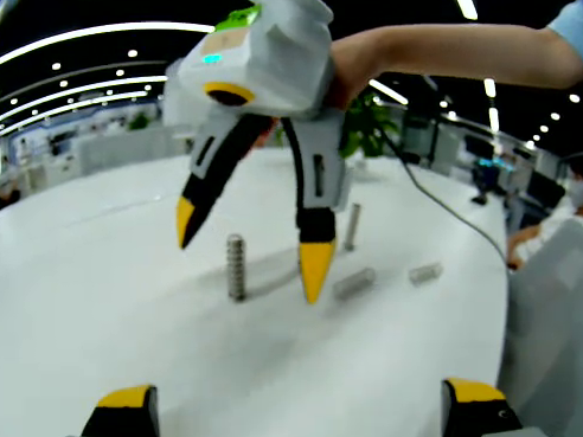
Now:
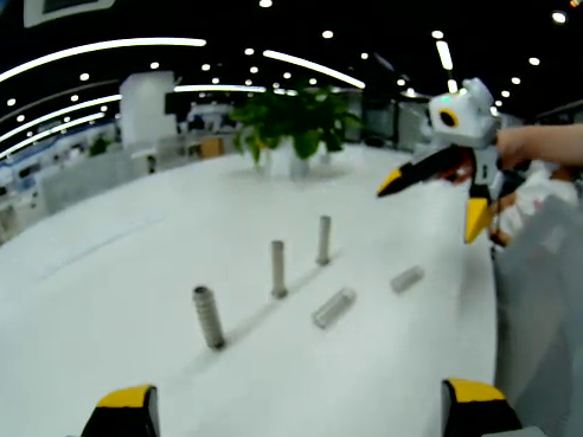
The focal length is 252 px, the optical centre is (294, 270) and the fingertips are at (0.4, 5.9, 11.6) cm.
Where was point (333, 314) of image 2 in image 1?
[353, 290]
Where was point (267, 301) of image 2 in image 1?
[292, 268]
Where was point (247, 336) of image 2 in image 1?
[268, 294]
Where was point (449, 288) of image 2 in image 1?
[464, 288]
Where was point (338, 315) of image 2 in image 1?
[357, 292]
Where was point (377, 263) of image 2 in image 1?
[399, 256]
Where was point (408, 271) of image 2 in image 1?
[428, 266]
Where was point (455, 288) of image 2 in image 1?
[470, 289]
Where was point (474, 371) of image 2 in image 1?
[478, 371]
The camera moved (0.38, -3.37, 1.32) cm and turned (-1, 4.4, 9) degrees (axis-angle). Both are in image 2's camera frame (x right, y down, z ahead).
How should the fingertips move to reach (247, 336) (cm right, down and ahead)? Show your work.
Match in image 1: (268, 294)
Lens distortion: small
Without the rotation = (268, 294) rotated by (1, -4.4, -9) degrees = (252, 295)
Shift in y = 295 - 336 = -41 px
Pixels from centre = 295 - 270 = 25 px
Depth = (focal length * move down - pixels from centre * move ahead) / shift = (252 * (-3.37) - 25 * 1.32) / (-41) = (-849.24 - 33) / (-41) = -882.24 / (-41) = 21.5 cm
Right of the camera ≈ -4.2 cm
Down from the camera ≈ 5.9 cm
From the fingertips = (right, down, depth) - fingertips = (-4.2, 5.9, 21.5) - (0.4, 5.9, 11.6) = (-4.6, 0.0, 9.9) cm
Between the fingers? no
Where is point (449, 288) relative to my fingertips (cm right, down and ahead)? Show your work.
Match in image 1: (464, 288)
Lens distortion: too large to triangulate
Estimated depth ≈ 25.8 cm
Right of the camera ≈ 18.3 cm
Down from the camera ≈ 2.2 cm
From the fingertips = (right, down, depth) - fingertips = (18.3, 2.2, 25.8) - (0.4, 5.9, 11.6) = (17.9, -3.7, 14.2) cm
Between the fingers? no
